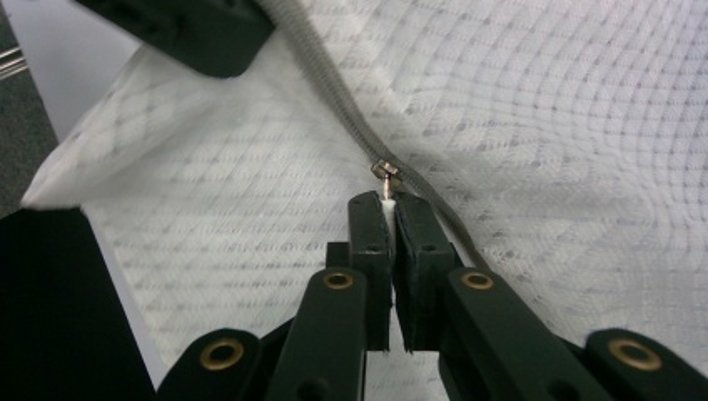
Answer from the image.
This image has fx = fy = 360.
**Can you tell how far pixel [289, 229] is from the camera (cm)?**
12.5 centimetres.

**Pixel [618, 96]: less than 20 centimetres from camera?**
Yes.

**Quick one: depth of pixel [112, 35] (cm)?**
18.0 centimetres.

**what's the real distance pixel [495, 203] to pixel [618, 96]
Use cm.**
8.7 centimetres.

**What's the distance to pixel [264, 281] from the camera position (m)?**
0.122 metres.

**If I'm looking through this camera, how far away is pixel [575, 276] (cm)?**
12.9 centimetres.

